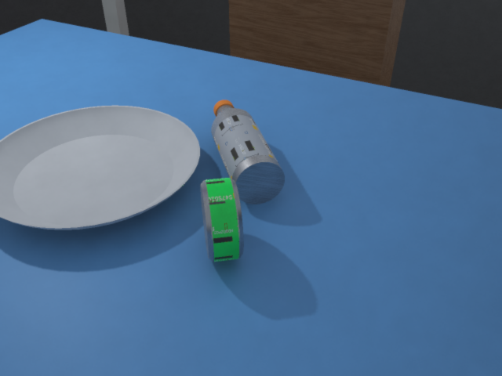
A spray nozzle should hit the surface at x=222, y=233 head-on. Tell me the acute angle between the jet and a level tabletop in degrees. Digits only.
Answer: 22
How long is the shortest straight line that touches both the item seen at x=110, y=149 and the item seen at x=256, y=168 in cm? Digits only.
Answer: 2.3
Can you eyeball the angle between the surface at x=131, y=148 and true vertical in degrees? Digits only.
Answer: 90
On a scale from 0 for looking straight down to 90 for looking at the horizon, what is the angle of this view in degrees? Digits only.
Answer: 53
